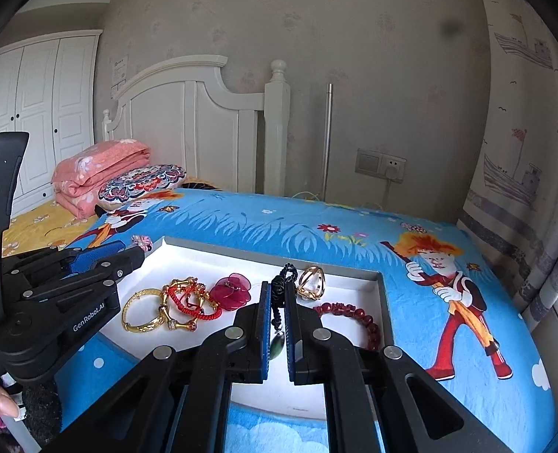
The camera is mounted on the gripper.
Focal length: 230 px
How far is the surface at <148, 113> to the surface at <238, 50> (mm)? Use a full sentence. Taking depth into account, the surface at <148, 113> and the surface at <238, 50> are 642 millimeters apart.
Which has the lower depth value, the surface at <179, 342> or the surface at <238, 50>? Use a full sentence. Depth-wise, of the surface at <179, 342> and the surface at <238, 50>, the nearer is the surface at <179, 342>.
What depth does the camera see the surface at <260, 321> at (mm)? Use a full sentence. The z-distance from the camera to the surface at <260, 321> is 85 millimeters.
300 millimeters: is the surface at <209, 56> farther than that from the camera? yep
